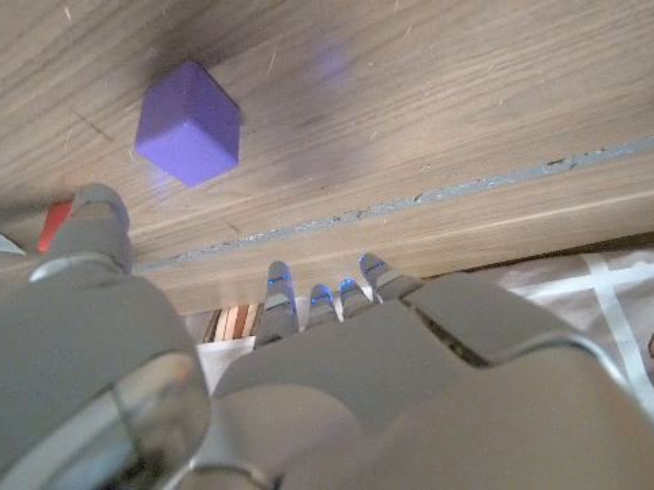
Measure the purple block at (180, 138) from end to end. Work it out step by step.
Physical size ≈ 5.4 cm
Edges: (154, 162), (226, 96)
Apparent size = sqrt((226 - 154)^2 + (162 - 96)^2) = 98 px
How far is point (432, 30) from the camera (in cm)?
15.6
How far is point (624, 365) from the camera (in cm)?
36.9
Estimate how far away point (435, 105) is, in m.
0.198
